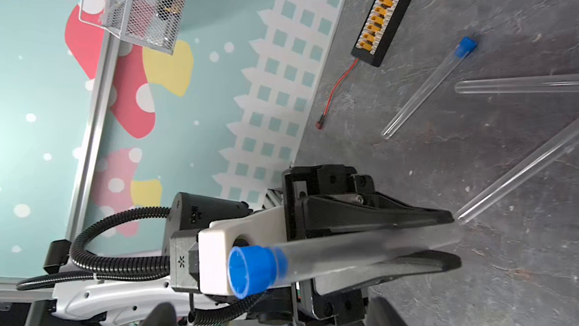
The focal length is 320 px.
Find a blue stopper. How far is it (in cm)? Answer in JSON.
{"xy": [250, 270], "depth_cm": 11.6}
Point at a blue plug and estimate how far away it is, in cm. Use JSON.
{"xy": [465, 46], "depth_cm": 37.8}
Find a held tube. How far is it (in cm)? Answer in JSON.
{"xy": [360, 250], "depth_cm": 15.2}
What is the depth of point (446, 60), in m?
0.408
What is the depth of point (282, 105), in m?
0.763
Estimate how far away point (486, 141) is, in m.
0.346
